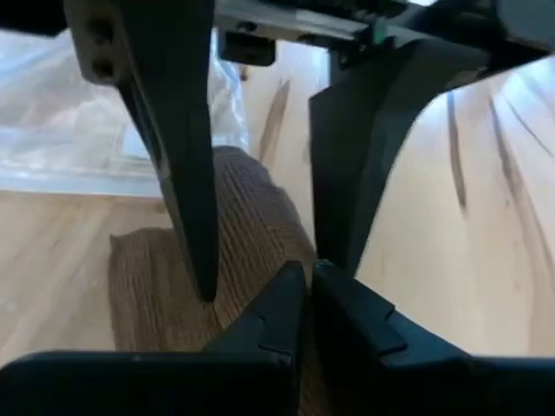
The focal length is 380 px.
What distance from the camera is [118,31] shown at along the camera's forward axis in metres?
0.09

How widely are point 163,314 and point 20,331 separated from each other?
51mm

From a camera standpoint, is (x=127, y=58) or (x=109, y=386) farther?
(x=127, y=58)

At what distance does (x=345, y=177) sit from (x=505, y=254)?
12.0cm

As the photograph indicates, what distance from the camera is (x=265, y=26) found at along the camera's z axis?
11.8 centimetres

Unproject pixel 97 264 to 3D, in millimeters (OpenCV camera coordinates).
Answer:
(-75, 23, 152)

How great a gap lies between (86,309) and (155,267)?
0.03m

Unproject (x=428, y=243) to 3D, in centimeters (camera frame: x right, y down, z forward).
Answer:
(7.6, 1.8, 19.2)

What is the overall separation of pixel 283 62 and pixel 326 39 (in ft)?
0.54

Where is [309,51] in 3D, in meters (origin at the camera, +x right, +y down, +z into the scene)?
(0.025, -0.126, 0.303)

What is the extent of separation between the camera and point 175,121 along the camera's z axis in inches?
3.83

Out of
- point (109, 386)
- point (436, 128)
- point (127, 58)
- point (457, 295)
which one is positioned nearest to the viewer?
point (109, 386)

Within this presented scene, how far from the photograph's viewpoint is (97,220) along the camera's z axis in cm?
16.6

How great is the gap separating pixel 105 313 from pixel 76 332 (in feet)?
0.04

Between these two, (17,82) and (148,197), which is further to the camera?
(17,82)

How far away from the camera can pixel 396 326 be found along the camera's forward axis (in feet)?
0.22

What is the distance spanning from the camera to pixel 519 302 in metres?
0.18

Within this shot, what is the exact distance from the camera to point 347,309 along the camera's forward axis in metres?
0.07

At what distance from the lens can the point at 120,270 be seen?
151 millimetres

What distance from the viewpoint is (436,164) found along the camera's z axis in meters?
0.23

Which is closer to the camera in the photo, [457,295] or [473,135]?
[457,295]

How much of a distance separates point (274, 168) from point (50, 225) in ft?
0.37

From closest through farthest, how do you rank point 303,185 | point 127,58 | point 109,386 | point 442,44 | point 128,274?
point 109,386
point 127,58
point 442,44
point 128,274
point 303,185
